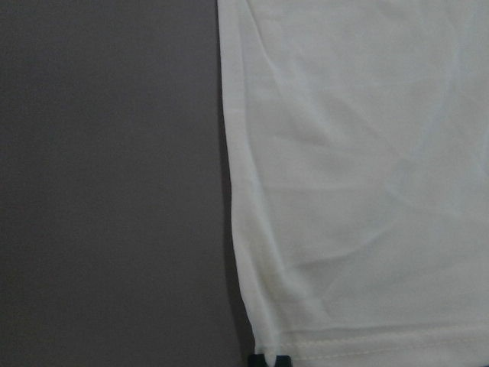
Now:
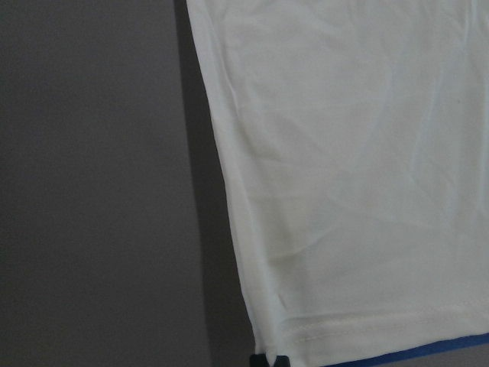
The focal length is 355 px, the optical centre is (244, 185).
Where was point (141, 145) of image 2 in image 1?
[172, 128]
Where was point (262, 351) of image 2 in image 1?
moved
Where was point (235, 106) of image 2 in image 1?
[278, 84]
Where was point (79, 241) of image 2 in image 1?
[101, 235]
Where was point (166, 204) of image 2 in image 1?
[199, 195]
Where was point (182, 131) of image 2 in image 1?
[218, 112]
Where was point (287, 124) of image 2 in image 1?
[338, 104]
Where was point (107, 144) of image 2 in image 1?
[133, 127]
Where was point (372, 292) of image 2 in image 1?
[435, 301]
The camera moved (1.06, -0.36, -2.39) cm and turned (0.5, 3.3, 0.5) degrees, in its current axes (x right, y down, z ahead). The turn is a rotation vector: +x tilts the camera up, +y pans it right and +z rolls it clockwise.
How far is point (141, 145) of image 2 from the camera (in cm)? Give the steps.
Match in image 1: (172, 128)
Lens distortion: small
Corrected for the turn = (172, 128) rotated by (-0.5, -3.3, -0.5) degrees = (150, 131)
Shift in y = 131 - 145 = -14 px
Pixels from centre = 131 - 185 = -54 px
Depth = (focal length × move down - pixels from centre × move ahead) / shift = (355 × (-0.36) - (-54) × (-2.39)) / (-14) = (-127.8 - 129.06) / (-14) = -256.86 / (-14) = 18.3 cm
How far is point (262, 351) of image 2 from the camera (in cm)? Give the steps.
Match in image 1: it moved, so can't triangulate
Estimated depth ≈ 16.1 cm
